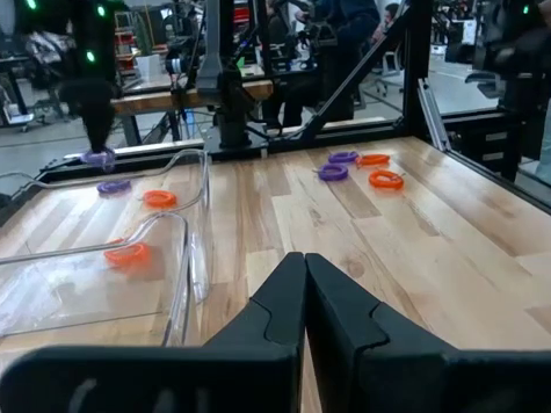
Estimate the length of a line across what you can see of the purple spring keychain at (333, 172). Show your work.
Physical span ≈ 4.9 cm
Edge pixels: (317, 172), (347, 172)
Span in pixels = 347 − 317 = 30 px
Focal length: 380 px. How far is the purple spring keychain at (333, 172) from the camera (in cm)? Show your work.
Distance from the camera = focal length × physical span / span in pixels = 380 × 4.9 / 30 = 62.1 cm
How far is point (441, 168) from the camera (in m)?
0.596
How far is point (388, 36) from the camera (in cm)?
69.6
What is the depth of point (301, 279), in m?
0.086
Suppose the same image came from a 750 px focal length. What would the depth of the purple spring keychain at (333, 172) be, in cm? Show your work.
Distance from the camera = focal length × physical span / span in pixels = 750 × 4.9 / 30 = 122.5 cm
